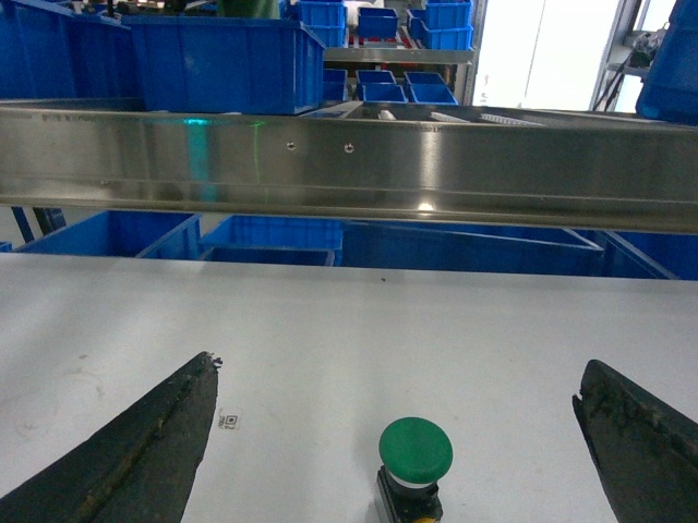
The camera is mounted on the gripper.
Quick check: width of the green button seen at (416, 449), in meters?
0.037 m

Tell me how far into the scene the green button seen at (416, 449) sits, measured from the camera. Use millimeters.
226 mm

